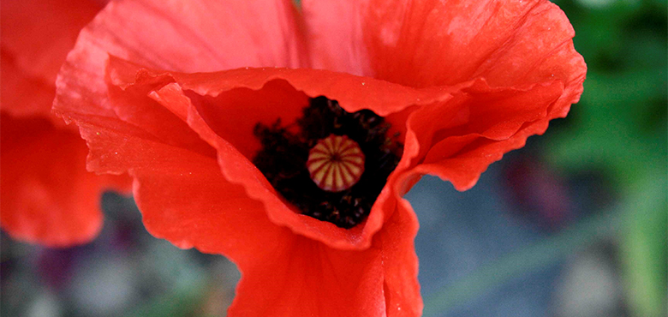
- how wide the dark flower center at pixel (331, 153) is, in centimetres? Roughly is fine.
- 2 centimetres
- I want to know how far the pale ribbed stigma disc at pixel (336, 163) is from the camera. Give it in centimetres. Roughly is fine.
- 14 centimetres
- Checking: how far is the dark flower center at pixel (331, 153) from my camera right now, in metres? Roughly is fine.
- 0.14 metres
